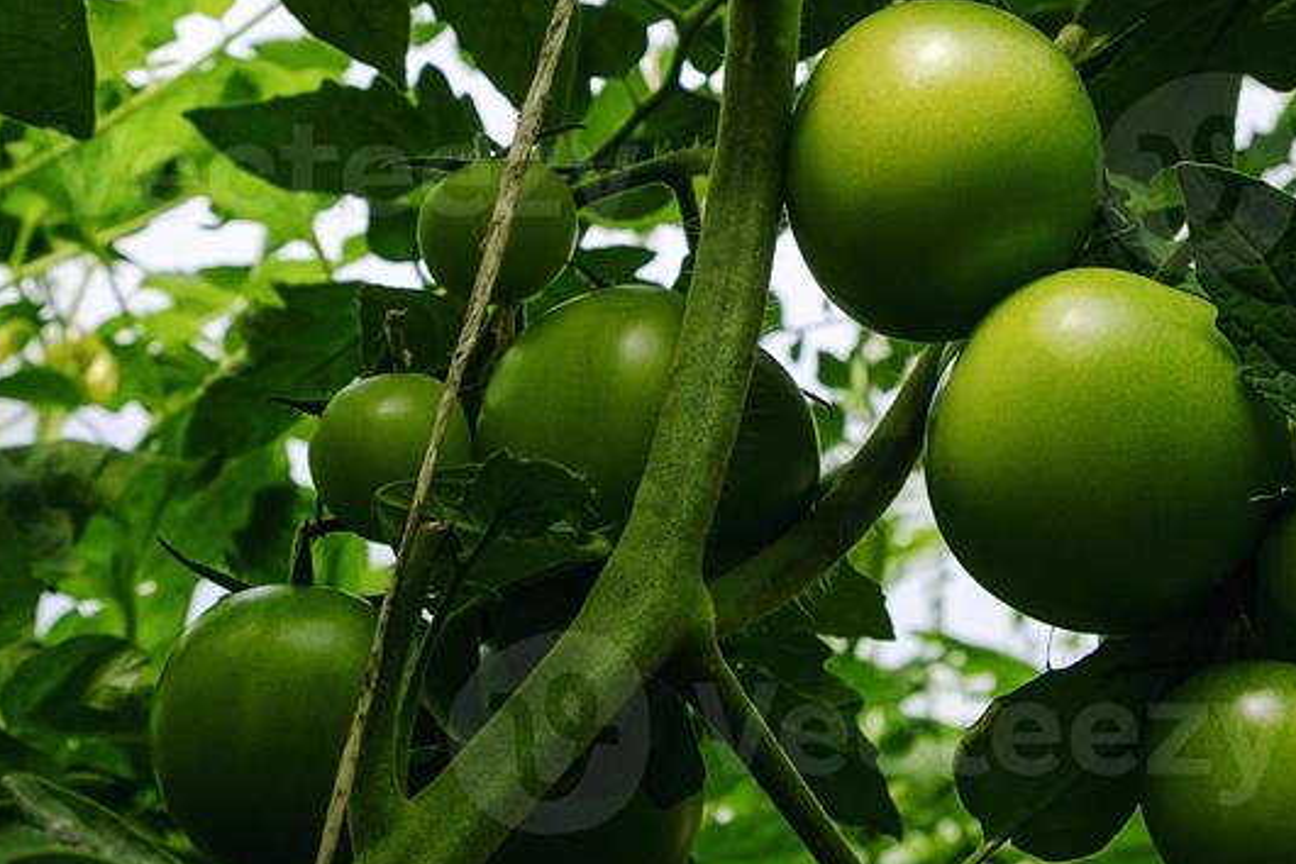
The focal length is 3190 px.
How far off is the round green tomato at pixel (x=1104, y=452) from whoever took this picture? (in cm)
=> about 53.8 centimetres
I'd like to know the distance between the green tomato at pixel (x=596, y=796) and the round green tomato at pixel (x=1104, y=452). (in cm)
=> about 10.2 centimetres
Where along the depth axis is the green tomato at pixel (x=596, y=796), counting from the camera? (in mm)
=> about 529 millimetres
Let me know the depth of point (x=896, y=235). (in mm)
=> about 549 millimetres
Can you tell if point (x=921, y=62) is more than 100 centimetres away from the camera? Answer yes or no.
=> no
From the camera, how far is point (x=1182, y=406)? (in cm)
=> about 54.1 centimetres
